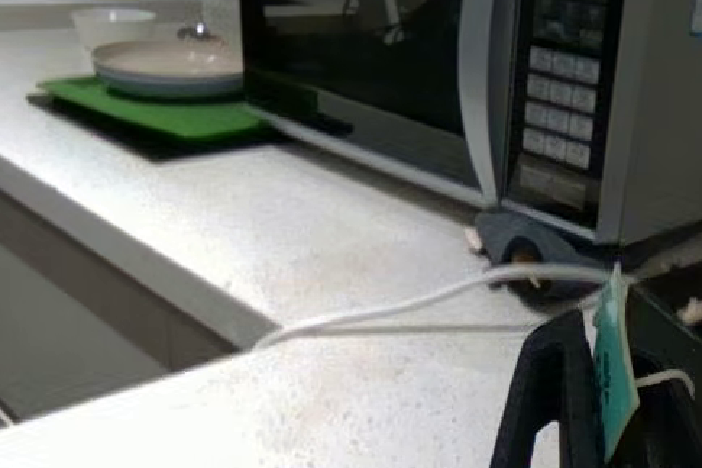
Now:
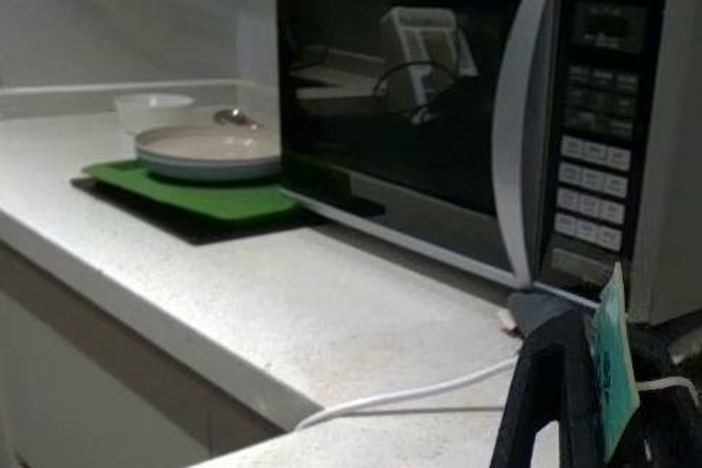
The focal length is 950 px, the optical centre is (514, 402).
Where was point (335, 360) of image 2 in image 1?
[296, 279]
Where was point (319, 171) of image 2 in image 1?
[285, 88]
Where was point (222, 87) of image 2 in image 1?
[184, 2]
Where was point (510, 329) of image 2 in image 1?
[476, 250]
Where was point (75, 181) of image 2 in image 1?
[31, 97]
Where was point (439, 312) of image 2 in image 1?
[405, 232]
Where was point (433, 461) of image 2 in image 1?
[393, 380]
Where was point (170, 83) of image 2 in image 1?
out of view
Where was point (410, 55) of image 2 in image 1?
out of view
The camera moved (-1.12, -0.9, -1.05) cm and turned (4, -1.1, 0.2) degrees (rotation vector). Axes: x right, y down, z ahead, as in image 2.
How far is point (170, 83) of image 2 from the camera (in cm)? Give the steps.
Same point in image 1: out of view, so can't triangulate
Depth: about 156.6 cm
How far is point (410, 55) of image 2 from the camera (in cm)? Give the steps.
Same point in image 1: out of view, so can't triangulate
Depth: about 78.9 cm
